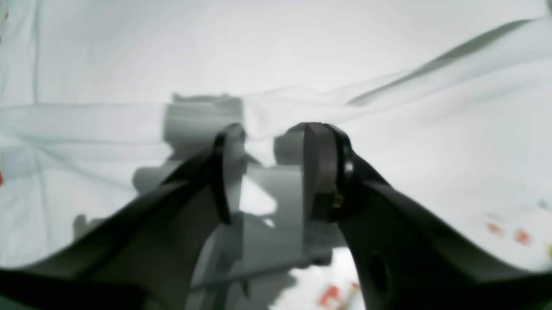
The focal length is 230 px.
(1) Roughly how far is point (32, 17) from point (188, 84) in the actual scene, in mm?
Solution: 117 millimetres.
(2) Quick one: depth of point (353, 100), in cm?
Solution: 13.5 centimetres.
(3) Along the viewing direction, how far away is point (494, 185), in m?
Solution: 0.124 metres.
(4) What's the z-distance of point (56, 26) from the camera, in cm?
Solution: 14.8 centimetres.
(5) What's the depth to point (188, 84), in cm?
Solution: 14.2 centimetres.
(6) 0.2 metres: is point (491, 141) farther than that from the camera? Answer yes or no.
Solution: No.
